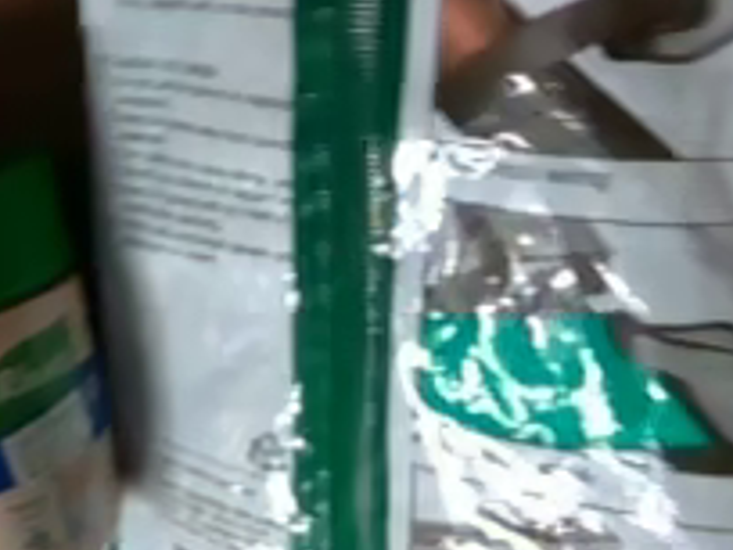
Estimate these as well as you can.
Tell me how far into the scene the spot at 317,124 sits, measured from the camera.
About 19.5 cm
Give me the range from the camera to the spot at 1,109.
About 24.4 cm
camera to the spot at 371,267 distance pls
About 19.9 cm
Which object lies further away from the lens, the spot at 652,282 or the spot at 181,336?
The spot at 181,336
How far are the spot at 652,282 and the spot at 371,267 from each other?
About 4.3 cm
